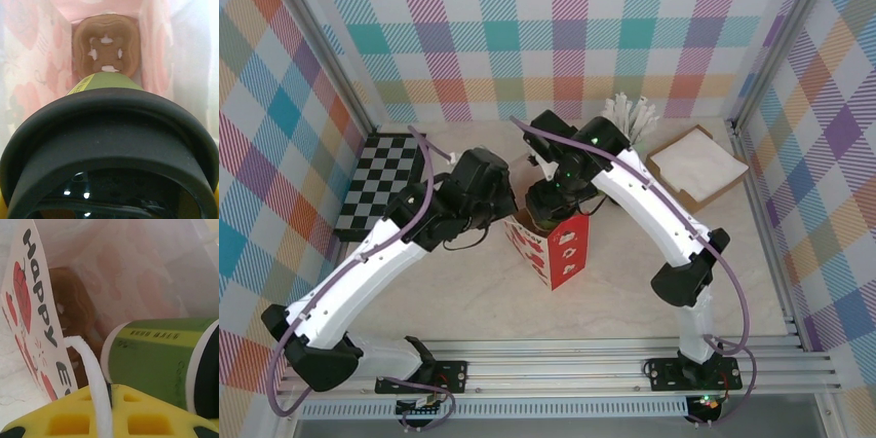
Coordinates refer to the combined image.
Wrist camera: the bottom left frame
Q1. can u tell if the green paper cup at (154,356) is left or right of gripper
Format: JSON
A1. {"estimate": "right"}

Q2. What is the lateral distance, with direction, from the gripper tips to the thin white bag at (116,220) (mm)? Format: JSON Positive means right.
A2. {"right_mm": 9}

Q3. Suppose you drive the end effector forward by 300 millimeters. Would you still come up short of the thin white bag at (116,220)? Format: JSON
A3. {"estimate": false}

